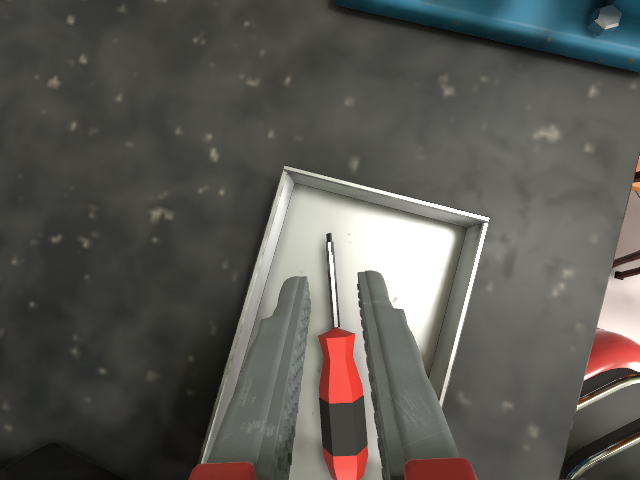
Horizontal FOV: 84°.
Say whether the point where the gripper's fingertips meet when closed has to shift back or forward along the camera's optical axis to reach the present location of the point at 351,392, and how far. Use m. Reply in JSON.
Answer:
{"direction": "forward", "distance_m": 0.065}

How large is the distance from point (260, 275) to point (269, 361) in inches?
5.74

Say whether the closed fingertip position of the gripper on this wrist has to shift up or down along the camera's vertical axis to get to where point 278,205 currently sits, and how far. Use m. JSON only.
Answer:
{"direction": "up", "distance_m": 0.047}

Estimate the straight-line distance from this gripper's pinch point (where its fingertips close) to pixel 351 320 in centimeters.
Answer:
10.2

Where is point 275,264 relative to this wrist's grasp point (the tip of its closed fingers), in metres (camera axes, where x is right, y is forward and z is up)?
(-0.040, 0.102, 0.005)

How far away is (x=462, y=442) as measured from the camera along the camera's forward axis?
9.88 inches

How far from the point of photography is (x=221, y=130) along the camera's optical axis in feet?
0.937

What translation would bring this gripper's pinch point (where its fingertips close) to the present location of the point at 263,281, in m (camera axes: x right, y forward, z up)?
(-0.048, 0.094, -0.007)

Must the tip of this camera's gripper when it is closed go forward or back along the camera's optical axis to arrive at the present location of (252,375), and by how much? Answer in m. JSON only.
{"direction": "back", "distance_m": 0.067}

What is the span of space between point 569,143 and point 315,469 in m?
0.299

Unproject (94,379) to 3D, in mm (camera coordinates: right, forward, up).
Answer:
(-174, 276, -108)

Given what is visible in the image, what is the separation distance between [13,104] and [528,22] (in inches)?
16.23

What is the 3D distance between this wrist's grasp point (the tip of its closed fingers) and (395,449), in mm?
96

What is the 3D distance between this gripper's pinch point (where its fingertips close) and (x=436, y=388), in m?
0.119

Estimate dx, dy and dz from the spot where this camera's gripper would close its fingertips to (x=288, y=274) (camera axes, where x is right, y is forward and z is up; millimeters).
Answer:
(-30, 101, -2)

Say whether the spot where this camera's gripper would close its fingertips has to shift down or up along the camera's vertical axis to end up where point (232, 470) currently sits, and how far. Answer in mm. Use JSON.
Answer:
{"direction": "down", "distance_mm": 21}

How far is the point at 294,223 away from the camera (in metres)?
0.270

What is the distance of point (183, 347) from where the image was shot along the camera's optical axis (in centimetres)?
27.3

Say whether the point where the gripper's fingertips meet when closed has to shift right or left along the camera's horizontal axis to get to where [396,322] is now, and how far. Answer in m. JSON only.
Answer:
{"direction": "right", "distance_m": 0.019}

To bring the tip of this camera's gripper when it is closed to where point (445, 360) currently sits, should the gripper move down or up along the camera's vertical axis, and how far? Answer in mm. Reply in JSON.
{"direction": "down", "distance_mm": 54}
